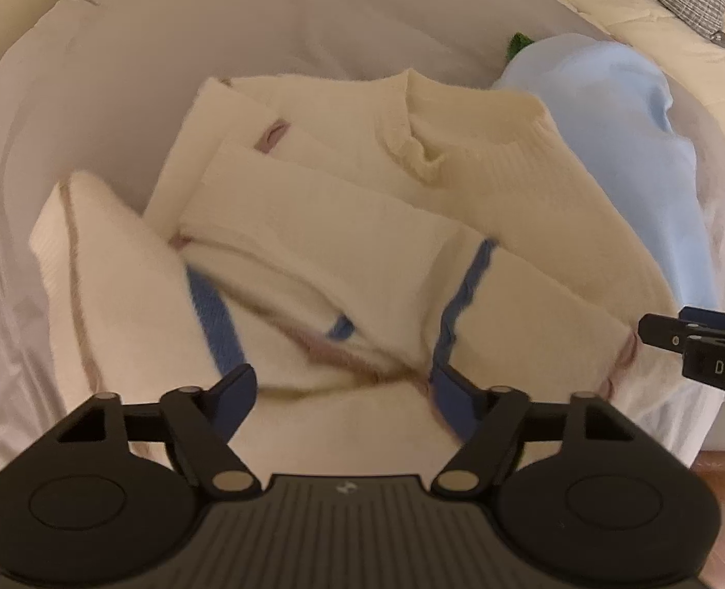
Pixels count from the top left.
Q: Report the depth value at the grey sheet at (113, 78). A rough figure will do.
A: 33 centimetres.
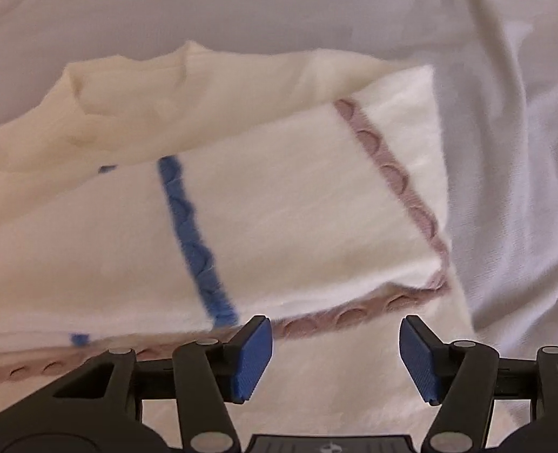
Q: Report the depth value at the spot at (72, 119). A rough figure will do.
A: 33 centimetres.
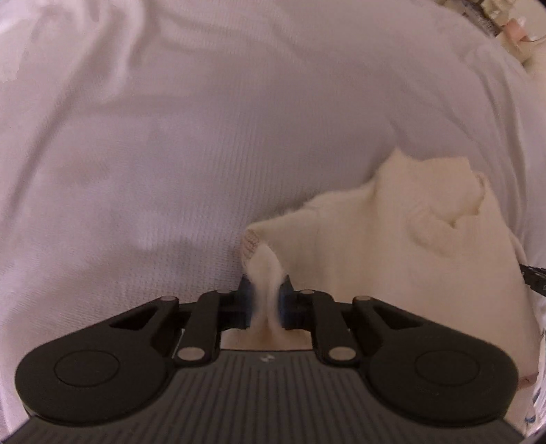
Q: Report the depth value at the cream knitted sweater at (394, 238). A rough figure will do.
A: 18 centimetres.
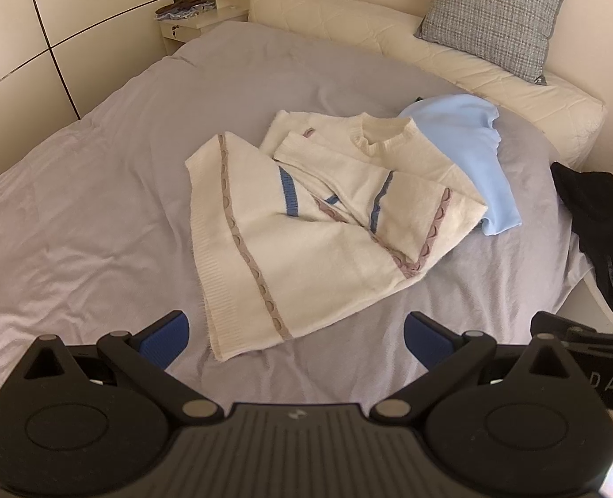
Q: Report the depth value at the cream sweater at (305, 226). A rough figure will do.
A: 59 centimetres.
